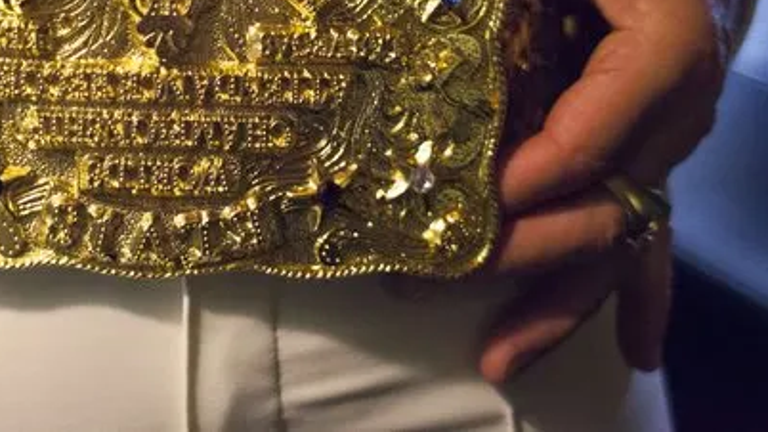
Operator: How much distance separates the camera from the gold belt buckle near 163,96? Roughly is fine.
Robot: 39cm
